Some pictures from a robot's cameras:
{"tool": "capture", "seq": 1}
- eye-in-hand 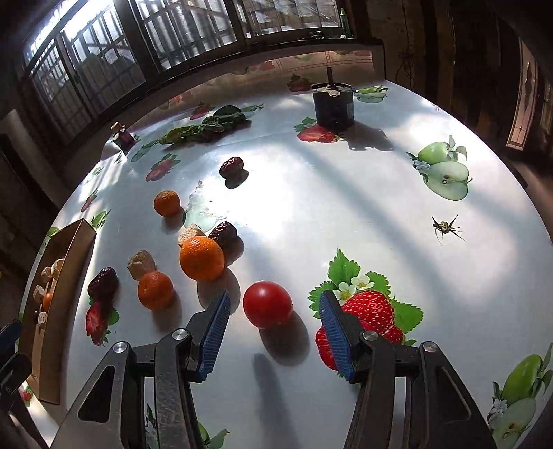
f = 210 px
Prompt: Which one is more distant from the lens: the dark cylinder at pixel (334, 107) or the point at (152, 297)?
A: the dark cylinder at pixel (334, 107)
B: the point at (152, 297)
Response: A: the dark cylinder at pixel (334, 107)

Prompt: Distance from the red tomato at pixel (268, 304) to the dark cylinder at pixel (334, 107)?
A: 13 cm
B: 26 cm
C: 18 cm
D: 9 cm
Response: B: 26 cm

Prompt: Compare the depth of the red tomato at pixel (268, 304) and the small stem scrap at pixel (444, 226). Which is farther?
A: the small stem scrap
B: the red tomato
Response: A: the small stem scrap

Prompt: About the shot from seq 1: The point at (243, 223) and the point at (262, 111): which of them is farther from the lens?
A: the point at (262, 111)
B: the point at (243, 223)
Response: A: the point at (262, 111)

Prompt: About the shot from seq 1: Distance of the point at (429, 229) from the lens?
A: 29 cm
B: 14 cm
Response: B: 14 cm

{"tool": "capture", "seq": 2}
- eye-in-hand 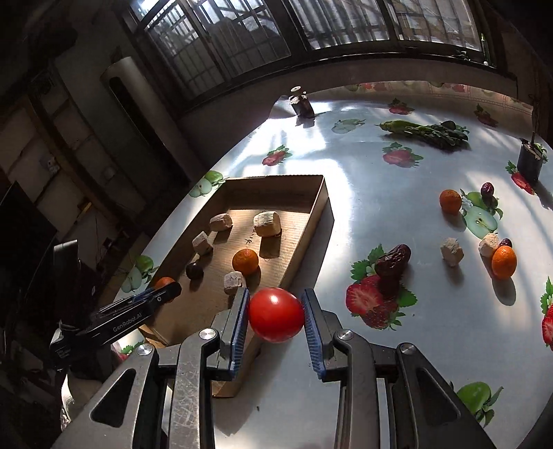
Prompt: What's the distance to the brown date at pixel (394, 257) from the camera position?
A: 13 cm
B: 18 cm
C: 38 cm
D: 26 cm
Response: B: 18 cm

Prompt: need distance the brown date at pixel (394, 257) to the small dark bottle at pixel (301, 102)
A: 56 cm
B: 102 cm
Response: A: 56 cm

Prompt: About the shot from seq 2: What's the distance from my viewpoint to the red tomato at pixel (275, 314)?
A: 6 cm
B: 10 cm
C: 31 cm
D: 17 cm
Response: B: 10 cm

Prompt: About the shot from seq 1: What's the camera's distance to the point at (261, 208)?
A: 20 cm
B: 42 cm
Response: A: 20 cm

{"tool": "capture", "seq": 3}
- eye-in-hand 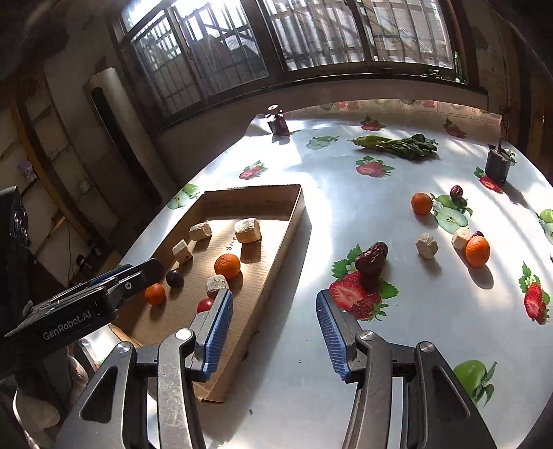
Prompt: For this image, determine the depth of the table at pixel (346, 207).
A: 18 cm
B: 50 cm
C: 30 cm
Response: C: 30 cm

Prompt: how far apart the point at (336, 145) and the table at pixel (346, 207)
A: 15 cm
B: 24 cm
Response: B: 24 cm

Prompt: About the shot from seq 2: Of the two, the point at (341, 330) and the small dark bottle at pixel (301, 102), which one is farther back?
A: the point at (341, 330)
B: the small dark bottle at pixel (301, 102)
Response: B: the small dark bottle at pixel (301, 102)

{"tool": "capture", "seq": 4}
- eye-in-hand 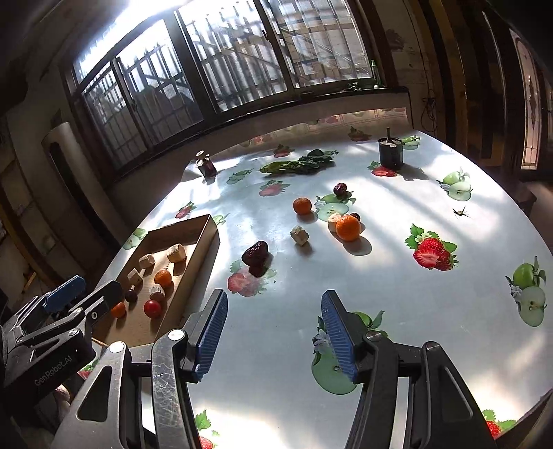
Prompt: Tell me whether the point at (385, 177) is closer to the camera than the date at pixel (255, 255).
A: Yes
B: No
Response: B: No

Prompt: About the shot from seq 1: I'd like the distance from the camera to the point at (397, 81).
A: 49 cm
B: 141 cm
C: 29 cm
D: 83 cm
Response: D: 83 cm

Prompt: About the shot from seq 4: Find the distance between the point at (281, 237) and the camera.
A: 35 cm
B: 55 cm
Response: A: 35 cm

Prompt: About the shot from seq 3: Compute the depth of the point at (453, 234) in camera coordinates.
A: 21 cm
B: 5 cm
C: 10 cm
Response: A: 21 cm

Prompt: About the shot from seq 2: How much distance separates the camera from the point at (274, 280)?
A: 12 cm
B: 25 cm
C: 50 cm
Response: B: 25 cm

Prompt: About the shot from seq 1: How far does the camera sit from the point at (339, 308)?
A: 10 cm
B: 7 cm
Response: A: 10 cm

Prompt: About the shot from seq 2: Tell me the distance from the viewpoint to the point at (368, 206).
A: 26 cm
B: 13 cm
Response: A: 26 cm

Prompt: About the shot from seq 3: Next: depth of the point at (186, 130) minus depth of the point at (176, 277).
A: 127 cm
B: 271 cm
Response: A: 127 cm

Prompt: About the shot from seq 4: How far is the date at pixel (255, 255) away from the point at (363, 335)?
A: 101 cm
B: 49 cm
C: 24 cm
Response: C: 24 cm

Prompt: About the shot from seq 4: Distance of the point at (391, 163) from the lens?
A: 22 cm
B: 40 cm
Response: B: 40 cm

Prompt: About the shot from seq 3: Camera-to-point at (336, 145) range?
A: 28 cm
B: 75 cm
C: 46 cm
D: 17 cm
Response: C: 46 cm

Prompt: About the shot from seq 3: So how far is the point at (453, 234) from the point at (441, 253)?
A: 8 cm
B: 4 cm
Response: B: 4 cm

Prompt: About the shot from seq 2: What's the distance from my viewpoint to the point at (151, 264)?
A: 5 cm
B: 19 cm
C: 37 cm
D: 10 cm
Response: C: 37 cm

